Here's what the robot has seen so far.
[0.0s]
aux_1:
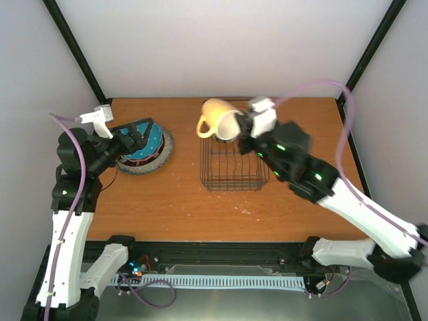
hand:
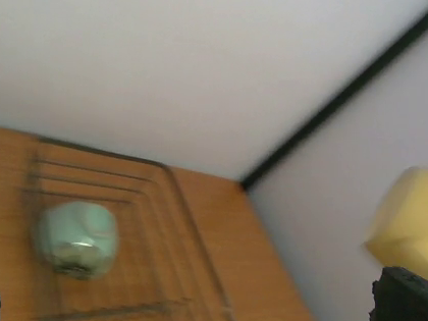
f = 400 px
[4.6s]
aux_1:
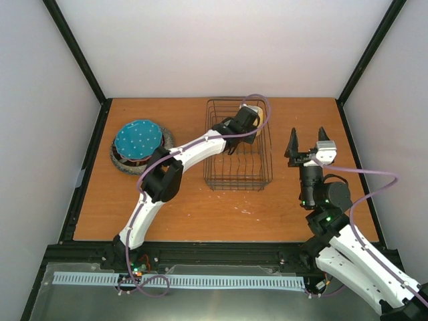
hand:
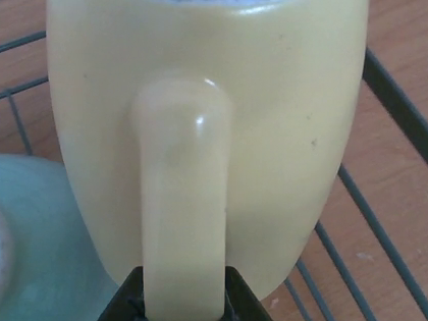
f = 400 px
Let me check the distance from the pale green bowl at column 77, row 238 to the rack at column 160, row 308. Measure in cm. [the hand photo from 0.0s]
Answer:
around 19 cm
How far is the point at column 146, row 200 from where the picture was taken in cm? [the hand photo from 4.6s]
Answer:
around 6 cm
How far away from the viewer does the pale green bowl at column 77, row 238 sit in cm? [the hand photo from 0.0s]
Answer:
around 51 cm
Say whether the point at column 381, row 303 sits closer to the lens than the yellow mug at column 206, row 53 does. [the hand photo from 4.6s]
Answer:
no
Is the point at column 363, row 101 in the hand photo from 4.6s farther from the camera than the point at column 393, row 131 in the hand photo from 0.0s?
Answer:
no
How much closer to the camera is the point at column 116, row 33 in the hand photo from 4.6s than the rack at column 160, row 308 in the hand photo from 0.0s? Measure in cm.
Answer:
56 cm
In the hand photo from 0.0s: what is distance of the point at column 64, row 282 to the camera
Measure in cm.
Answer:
around 53 cm
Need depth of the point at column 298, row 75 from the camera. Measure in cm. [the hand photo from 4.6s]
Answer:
around 7 cm
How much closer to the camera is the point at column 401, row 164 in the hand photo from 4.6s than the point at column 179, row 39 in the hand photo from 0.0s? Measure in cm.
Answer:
42 cm
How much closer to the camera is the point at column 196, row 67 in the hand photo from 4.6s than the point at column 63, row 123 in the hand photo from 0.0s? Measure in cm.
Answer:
64 cm
